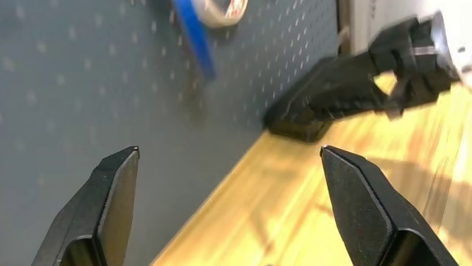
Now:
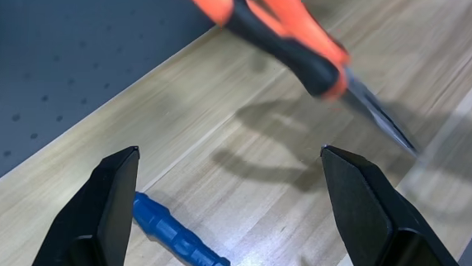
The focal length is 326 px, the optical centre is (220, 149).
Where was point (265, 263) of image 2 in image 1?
out of view
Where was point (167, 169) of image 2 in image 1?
out of view
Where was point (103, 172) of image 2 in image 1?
on the gripper
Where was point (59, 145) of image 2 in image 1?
out of view
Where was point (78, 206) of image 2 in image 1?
on the gripper
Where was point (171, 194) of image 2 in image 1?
out of view
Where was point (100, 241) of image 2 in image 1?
on the gripper
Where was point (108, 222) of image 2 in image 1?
on the gripper
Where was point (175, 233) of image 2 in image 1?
out of view
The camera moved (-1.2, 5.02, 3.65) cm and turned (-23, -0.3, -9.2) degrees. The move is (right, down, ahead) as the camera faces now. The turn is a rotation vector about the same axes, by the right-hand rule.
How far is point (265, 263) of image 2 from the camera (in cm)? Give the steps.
Match in image 1: out of view, so can't triangulate
Depth ≈ 21.6 cm
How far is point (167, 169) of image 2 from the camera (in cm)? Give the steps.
Match in image 1: out of view, so can't triangulate
Depth ≈ 26.1 cm
